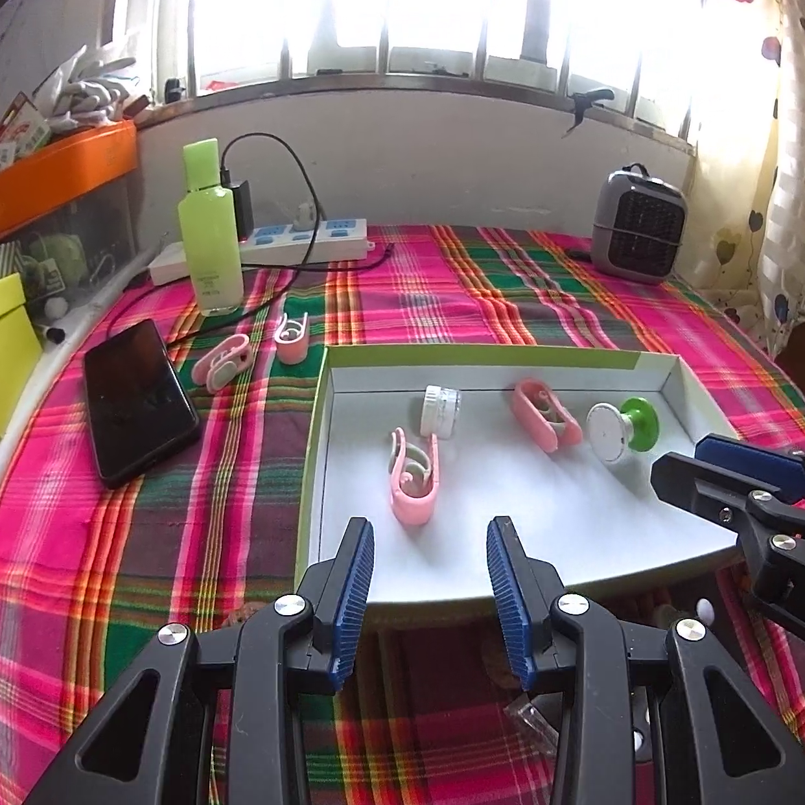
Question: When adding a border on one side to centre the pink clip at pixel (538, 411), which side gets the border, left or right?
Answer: right

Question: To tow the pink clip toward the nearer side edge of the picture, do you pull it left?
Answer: no

